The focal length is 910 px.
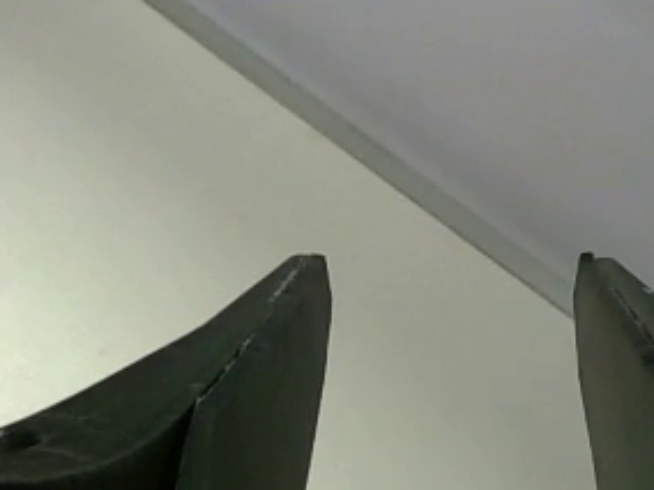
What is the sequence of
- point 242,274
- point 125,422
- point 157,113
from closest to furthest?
point 125,422 < point 242,274 < point 157,113

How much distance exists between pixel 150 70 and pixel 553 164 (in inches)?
11.26

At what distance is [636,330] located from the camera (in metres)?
0.103

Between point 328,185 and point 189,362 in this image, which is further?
point 328,185

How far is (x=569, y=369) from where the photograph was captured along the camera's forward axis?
1.943ft

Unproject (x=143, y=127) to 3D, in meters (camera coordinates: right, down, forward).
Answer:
(-0.120, -0.079, 0.617)

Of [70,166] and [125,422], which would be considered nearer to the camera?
[125,422]

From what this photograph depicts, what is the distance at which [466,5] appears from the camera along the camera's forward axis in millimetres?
545

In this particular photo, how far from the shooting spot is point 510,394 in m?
0.573

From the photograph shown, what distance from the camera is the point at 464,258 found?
61.9 cm

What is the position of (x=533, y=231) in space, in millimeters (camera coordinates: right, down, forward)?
(146, -10, 632)

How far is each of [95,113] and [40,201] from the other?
0.076 meters

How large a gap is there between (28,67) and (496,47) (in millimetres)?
309

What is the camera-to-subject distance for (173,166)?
0.607 meters

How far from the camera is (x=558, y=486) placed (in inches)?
21.55

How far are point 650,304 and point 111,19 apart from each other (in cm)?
60.6

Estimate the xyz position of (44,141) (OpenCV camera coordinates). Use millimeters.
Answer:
(-176, -67, 594)

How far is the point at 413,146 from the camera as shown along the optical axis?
651 millimetres

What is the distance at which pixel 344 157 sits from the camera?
2.111 feet

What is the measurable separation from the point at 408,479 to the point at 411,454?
0.015 metres

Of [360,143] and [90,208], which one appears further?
[360,143]

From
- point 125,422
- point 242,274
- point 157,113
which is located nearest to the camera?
point 125,422

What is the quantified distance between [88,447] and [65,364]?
1.525 ft
